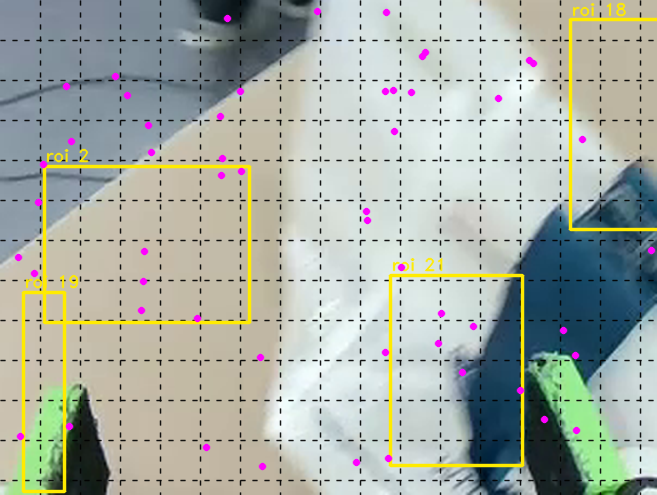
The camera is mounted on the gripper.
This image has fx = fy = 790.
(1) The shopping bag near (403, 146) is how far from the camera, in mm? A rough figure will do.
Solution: 290mm
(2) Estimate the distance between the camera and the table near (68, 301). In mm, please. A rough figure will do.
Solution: 474mm
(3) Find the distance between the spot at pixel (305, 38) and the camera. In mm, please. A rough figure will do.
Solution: 1573mm
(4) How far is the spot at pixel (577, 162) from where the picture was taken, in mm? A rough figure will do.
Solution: 243mm
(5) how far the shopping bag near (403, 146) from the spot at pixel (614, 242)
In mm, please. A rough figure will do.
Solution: 95mm
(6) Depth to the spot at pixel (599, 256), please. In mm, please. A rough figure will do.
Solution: 224mm
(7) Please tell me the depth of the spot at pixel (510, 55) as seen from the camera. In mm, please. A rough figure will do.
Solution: 248mm
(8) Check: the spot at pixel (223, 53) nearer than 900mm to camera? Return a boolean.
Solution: false
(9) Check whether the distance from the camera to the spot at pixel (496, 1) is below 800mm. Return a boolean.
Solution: true
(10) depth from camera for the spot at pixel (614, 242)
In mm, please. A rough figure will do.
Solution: 224mm
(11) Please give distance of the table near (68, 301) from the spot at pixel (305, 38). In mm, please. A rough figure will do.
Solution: 1197mm
